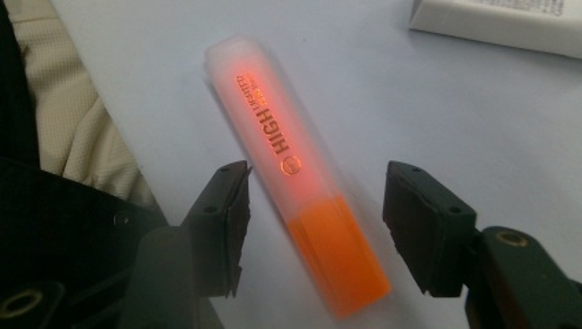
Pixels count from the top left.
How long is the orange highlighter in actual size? 12.5 cm
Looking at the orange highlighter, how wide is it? 2.5 cm
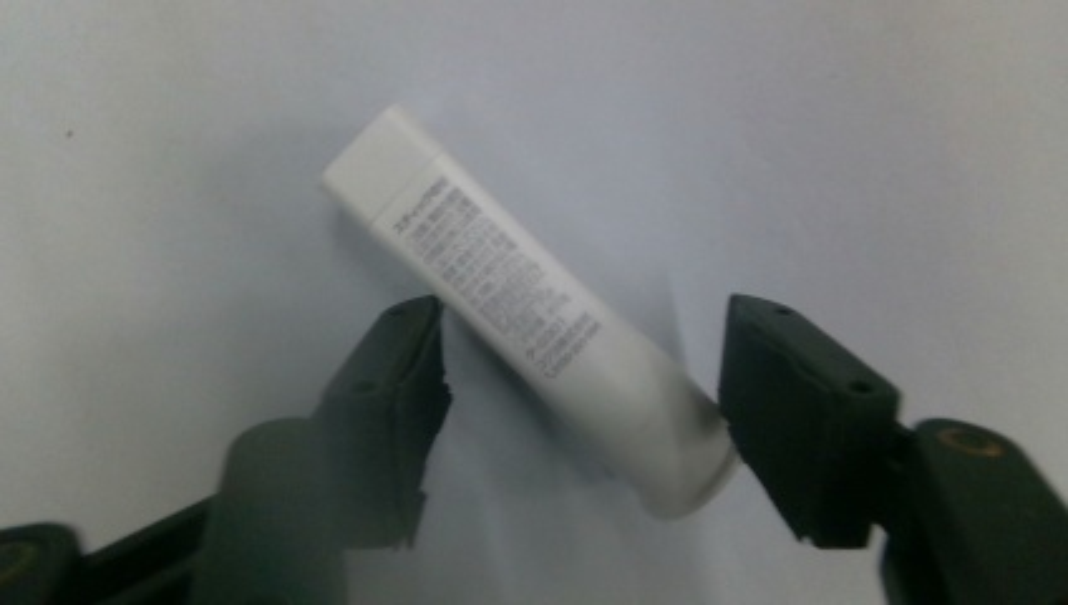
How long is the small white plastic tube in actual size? 8.9 cm
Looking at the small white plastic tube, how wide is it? 1.8 cm
